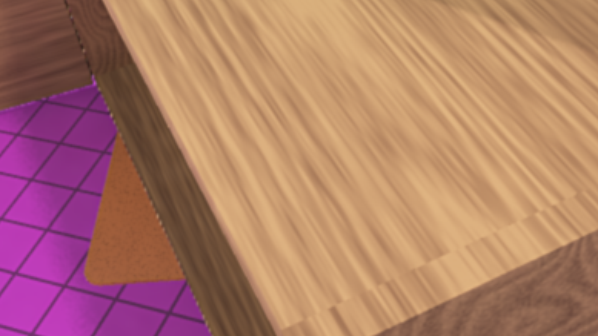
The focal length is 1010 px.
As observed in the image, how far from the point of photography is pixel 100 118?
819 millimetres

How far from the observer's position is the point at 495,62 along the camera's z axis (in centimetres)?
36.6

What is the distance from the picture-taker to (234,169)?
0.346m

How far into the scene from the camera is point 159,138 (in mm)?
767

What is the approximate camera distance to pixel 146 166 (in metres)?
0.748
